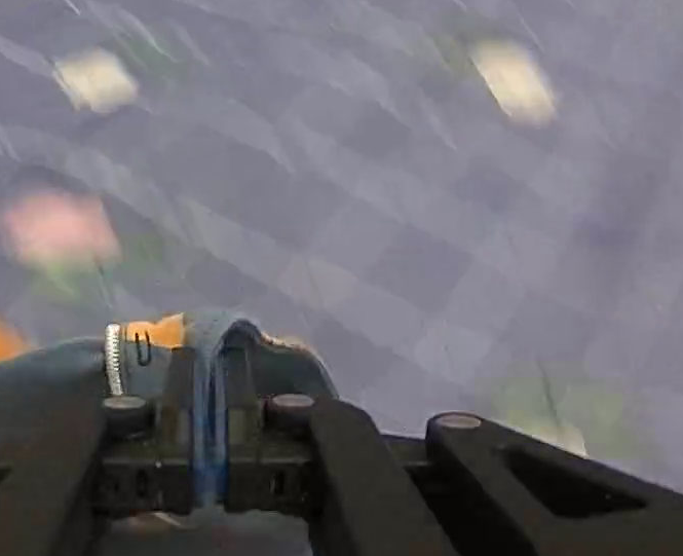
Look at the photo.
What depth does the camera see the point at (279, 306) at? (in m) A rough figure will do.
0.35 m
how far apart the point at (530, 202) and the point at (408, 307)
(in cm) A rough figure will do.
10 cm
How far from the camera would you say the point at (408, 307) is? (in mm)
357 mm
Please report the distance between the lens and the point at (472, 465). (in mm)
83 mm
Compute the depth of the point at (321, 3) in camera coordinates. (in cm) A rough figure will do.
53 cm
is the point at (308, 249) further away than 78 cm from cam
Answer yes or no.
no
